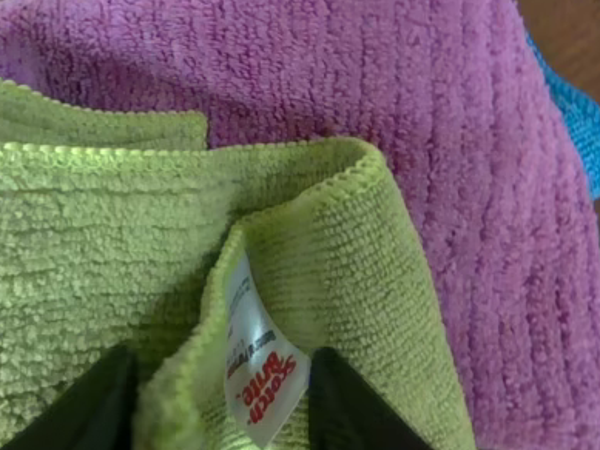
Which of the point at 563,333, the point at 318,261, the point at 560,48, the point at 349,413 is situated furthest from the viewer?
the point at 560,48

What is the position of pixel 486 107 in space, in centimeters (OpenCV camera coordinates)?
(4.2, -2.7, 12.1)

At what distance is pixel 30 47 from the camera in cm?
12.2

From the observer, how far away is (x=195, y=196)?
3.85 inches

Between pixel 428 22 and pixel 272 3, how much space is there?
1.38 inches

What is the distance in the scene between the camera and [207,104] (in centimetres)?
12.3

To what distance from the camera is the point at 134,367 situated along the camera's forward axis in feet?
0.29

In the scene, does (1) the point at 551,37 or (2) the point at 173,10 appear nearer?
(2) the point at 173,10

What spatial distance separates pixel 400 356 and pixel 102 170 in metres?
0.07

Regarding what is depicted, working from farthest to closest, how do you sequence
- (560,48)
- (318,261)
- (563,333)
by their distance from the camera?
(560,48) → (563,333) → (318,261)

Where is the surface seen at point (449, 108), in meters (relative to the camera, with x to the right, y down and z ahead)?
(0.033, -0.026, 0.119)

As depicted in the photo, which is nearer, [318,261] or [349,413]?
[349,413]

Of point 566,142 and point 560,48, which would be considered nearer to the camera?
point 566,142

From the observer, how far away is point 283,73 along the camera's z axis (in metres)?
0.12

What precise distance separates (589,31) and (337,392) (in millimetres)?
161

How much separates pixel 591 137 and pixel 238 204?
0.11 metres

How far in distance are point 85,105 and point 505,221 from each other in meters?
0.11

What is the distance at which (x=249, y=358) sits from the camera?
0.345ft

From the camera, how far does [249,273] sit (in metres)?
0.11

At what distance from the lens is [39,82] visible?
125mm

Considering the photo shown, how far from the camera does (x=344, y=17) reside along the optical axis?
4.44 inches

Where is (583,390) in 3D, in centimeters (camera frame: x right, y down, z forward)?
(6.3, 3.8, 12.6)
